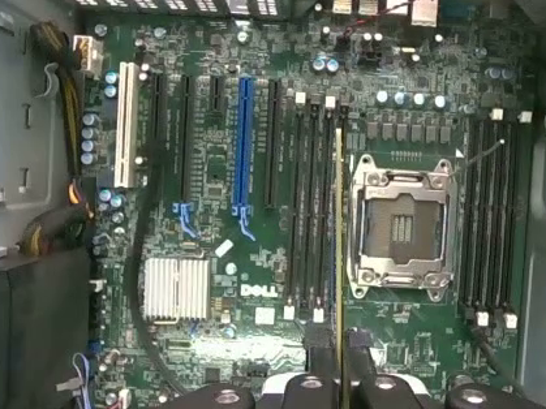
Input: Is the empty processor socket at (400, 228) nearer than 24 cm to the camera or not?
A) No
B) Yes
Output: A) No
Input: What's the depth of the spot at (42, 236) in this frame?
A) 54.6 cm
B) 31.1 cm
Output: B) 31.1 cm
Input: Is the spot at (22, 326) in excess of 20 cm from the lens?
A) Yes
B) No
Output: A) Yes
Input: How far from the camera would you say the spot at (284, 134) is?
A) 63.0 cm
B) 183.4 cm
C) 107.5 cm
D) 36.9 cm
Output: D) 36.9 cm
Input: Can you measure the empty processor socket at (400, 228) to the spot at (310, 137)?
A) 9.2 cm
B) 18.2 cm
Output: A) 9.2 cm
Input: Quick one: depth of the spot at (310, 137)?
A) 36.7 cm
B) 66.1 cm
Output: A) 36.7 cm
